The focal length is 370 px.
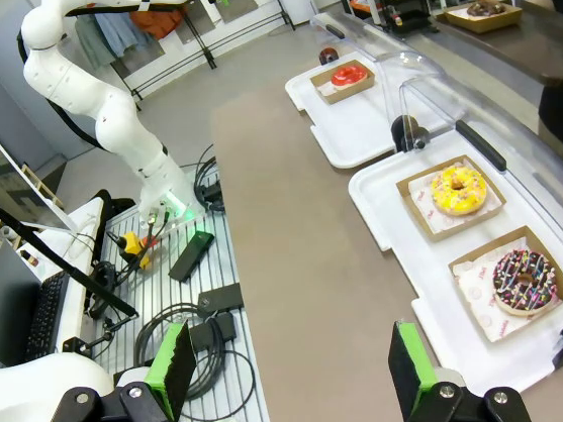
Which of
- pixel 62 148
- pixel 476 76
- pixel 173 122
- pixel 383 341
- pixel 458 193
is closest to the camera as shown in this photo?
pixel 383 341

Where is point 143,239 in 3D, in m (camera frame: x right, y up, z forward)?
(-0.395, -0.080, 0.993)

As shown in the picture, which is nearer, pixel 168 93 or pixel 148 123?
pixel 148 123

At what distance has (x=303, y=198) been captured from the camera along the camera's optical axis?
2.331ft

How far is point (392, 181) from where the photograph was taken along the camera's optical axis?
63.8cm

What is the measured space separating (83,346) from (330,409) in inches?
27.36

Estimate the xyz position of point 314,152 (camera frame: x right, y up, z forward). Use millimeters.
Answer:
(73, 127, 791)

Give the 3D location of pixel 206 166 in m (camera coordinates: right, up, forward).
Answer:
(-0.233, 0.142, 1.125)

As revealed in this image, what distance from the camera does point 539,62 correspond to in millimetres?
439

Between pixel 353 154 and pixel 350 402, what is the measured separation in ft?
1.56

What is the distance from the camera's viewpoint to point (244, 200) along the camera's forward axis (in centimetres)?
77.9

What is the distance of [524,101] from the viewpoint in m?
1.87

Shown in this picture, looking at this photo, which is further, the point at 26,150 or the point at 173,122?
the point at 26,150

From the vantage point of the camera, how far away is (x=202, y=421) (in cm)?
62.3

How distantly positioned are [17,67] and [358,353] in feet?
15.30

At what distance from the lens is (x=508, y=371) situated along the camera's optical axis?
14.15 inches

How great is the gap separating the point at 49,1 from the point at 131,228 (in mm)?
738

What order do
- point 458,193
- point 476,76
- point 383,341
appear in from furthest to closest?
point 476,76 > point 458,193 > point 383,341

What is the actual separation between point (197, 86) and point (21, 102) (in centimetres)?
232.9

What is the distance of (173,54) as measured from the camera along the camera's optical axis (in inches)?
152.21

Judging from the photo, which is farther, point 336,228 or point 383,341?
point 336,228

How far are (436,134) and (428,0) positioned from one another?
9.541ft

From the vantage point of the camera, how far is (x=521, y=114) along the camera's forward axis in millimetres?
1817
